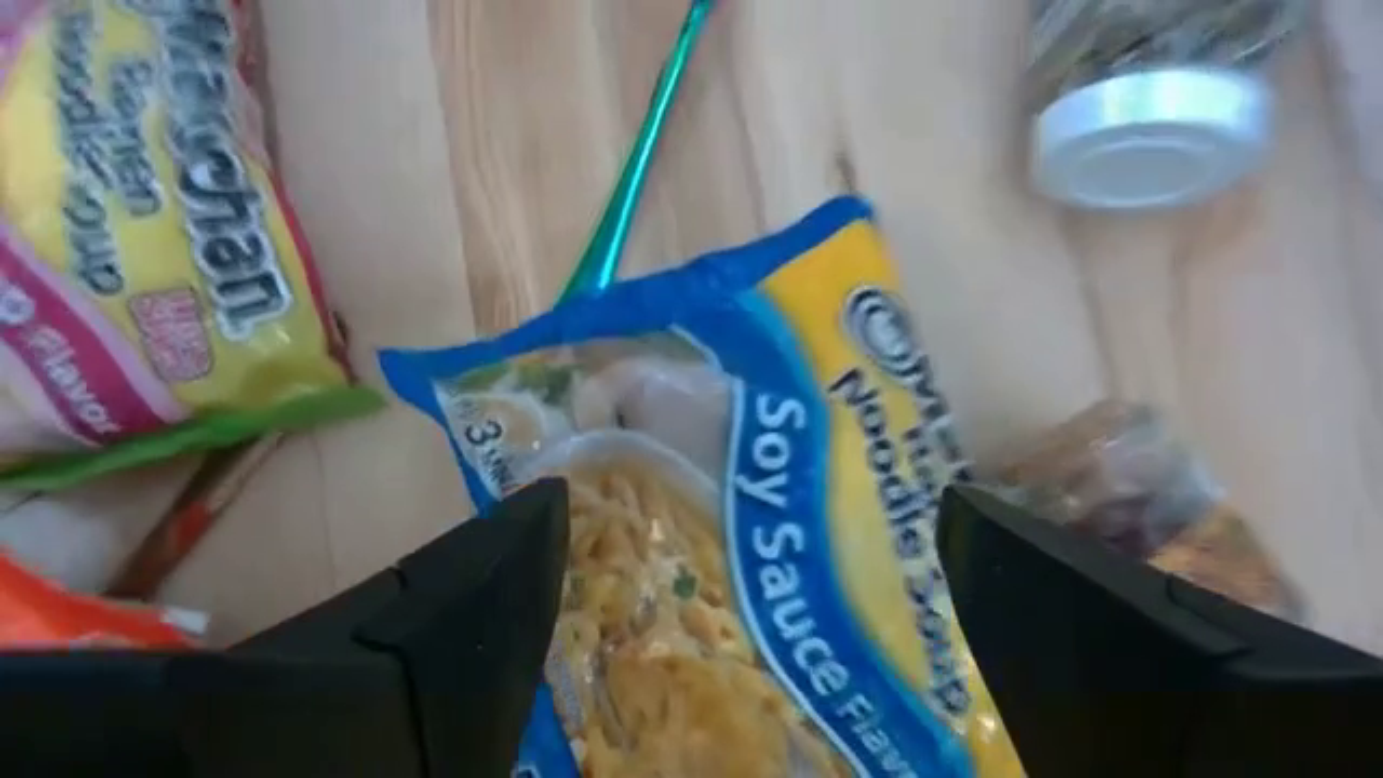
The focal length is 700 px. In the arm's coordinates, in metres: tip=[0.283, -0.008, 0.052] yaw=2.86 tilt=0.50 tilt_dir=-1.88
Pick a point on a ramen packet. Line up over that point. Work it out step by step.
Ramen packet: pixel (718, 390)
Spot straight below the gripper: (752, 509)
Error right in the picture ~ -0.006 m
Error up in the picture ~ 0.021 m
Picture right, in the arm's axes = (cos(yaw), sin(yaw)) = (cos(2.86), sin(2.86)) = (-0.961, 0.278)
Picture up, in the arm's axes = (-sin(yaw), cos(yaw)) = (-0.278, -0.961)
Move = error right * picture right + error up * picture up = -0.006 * (-0.961, 0.278) + 0.021 * (-0.278, -0.961) = (0.000, -0.022) m
Goal = tip + move = (0.283, -0.008) + (0.000, -0.022) = (0.283, -0.030) m
Length of the move = sqrt(0.000**2 + (-0.022)**2) = 0.022 m
Already lined up (within 0.02 m)? 0.022 >= 0.02, so no
